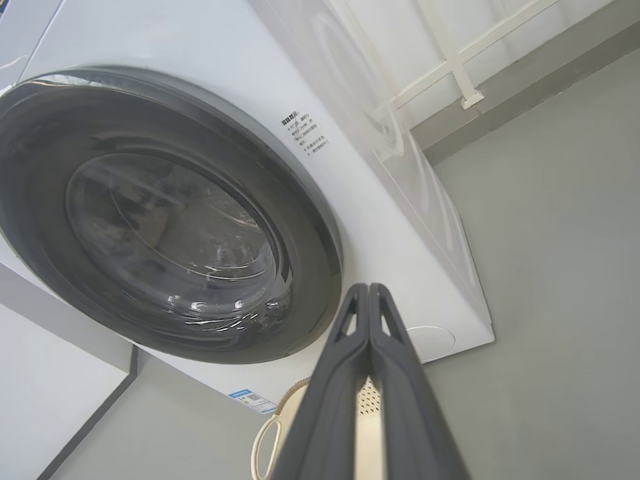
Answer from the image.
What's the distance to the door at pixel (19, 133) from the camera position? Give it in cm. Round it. About 36 centimetres
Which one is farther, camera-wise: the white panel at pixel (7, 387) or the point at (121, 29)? The white panel at pixel (7, 387)
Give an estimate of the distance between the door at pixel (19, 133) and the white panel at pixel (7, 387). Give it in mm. About 1614 millimetres
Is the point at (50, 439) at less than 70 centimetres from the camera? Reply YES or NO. NO
